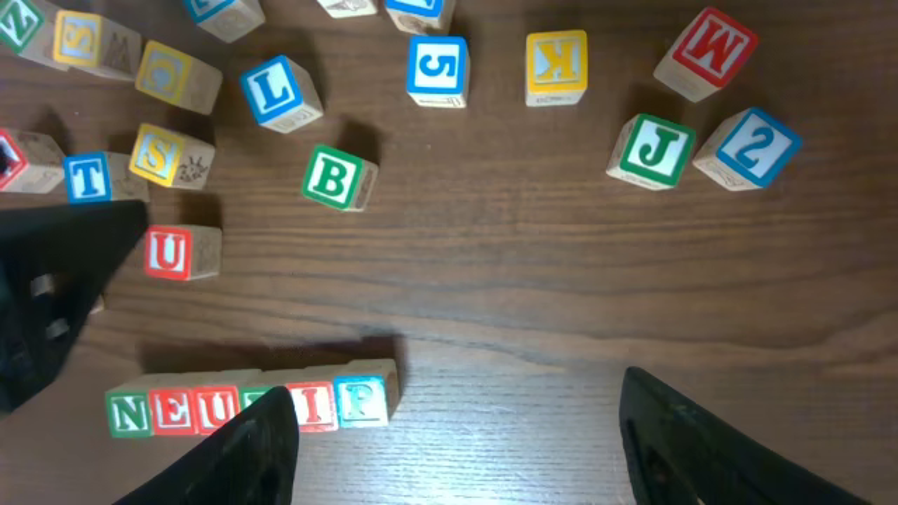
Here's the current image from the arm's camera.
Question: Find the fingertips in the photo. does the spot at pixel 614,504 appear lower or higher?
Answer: lower

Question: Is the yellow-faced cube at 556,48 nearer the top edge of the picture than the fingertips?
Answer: yes

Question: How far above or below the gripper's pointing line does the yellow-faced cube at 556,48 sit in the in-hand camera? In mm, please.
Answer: 69 up

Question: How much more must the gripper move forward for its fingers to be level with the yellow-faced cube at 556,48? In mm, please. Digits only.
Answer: 180

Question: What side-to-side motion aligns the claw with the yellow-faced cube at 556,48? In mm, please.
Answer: 56 right

